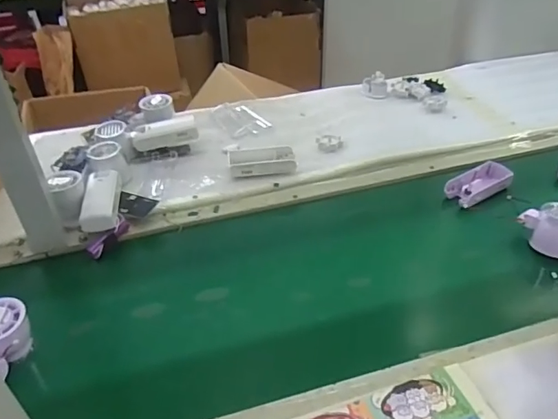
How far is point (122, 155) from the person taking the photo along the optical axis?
757 mm

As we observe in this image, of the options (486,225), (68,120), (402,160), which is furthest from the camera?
(68,120)

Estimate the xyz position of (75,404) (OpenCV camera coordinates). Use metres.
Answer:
(-0.219, 0.209, 0.530)

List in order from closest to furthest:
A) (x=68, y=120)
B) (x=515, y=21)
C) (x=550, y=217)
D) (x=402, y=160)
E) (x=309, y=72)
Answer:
(x=550, y=217) → (x=402, y=160) → (x=515, y=21) → (x=68, y=120) → (x=309, y=72)

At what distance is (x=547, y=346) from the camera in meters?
0.514

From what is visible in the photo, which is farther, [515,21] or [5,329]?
[515,21]

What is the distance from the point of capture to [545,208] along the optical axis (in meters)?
0.640

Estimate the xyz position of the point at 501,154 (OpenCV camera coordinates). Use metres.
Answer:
(0.375, -0.094, 0.831)

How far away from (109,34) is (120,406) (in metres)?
1.626

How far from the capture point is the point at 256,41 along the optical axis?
2212 millimetres

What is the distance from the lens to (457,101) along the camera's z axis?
933 millimetres

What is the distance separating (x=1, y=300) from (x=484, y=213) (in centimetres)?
63.9

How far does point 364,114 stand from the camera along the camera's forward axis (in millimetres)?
897

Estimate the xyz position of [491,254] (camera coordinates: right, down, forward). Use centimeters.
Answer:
(29.2, 6.2, 67.7)

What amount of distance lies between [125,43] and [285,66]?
2.431ft

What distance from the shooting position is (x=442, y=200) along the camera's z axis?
0.750 metres

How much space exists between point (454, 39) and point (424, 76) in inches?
8.14

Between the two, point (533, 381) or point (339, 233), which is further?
point (339, 233)

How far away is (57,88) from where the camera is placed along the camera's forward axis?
195.6cm

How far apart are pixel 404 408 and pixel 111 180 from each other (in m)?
0.488

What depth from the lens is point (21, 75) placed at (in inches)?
67.19

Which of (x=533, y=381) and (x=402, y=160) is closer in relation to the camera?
(x=533, y=381)

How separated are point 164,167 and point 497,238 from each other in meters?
0.509
